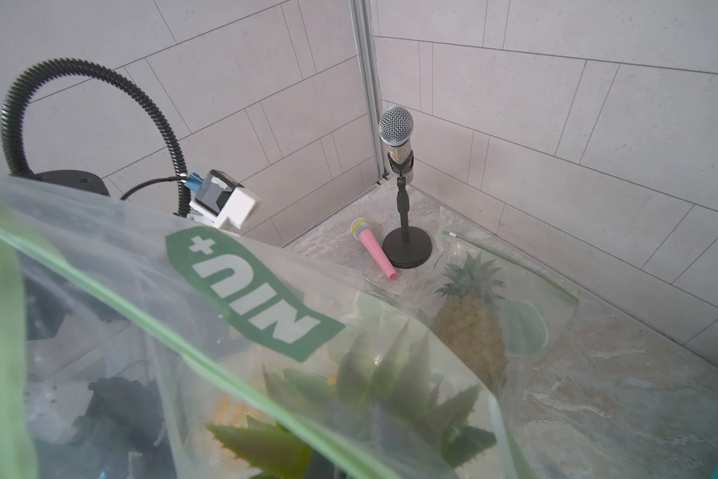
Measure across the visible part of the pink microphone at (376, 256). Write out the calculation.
Actual size ≈ 15.6 cm
Opposite edges: (355, 219), (388, 278)
Size in pixels = √((388 − 355)² + (278 − 219)²) = 68 px
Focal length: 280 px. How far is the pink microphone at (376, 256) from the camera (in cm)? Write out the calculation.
Distance from the camera = focal length × actual size / size in pixels = 280 × 15.6 / 68 = 64.2 cm
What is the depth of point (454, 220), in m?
0.678
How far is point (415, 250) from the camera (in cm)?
63.2
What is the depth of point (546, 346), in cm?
46.4
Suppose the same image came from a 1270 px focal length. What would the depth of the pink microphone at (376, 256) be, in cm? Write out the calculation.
Distance from the camera = focal length × actual size / size in pixels = 1270 × 15.6 / 68 = 291.4 cm
